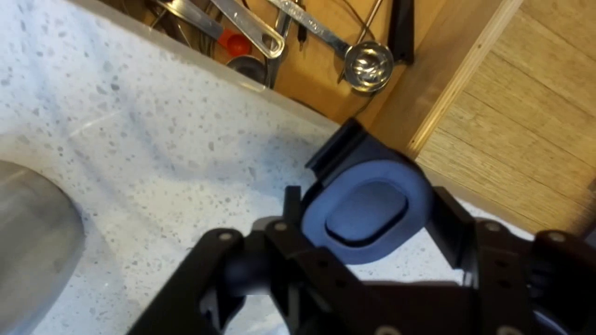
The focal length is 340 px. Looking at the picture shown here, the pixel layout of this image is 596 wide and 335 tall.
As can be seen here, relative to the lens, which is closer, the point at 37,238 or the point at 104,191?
the point at 37,238

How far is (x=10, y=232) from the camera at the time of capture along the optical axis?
145 mm

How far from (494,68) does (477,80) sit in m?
0.060

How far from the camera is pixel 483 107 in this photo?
112.8cm

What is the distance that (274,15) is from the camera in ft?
0.936

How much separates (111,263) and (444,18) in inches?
11.88

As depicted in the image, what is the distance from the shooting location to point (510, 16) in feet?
0.723

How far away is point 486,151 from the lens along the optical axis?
1193mm

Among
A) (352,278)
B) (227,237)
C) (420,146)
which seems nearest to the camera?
(352,278)

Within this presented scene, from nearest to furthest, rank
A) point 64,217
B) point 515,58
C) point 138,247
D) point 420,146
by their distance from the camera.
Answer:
point 64,217
point 138,247
point 420,146
point 515,58

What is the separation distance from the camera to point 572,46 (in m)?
1.067

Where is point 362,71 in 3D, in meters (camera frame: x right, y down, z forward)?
(0.054, -0.084, 0.295)

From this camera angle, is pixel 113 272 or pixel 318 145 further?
pixel 113 272

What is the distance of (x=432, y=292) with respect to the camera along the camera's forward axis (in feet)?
0.306

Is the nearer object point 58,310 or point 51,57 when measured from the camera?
point 51,57

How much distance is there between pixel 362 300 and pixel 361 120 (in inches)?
10.49

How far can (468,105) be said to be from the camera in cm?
112.2

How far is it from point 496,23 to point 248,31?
0.591ft

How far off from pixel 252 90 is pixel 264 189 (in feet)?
0.172

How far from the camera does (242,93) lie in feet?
0.532

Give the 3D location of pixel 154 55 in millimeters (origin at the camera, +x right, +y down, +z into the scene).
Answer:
(-65, -51, 153)

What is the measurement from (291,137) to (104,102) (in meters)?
0.089

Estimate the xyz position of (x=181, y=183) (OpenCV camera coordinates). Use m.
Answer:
(-0.062, 0.008, 0.178)
